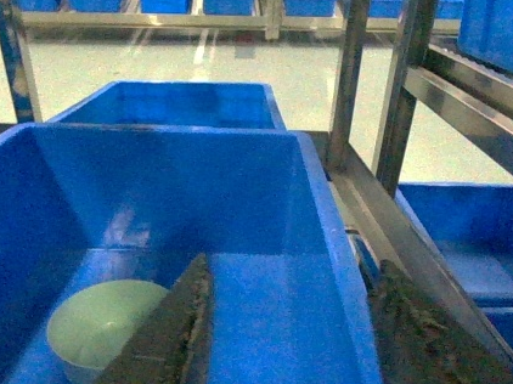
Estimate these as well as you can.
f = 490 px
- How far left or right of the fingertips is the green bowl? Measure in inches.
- Left 6.4 inches
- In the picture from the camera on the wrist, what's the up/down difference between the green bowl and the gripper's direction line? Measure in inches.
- Down 12.5 inches
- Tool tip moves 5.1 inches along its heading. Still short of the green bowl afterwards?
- Yes
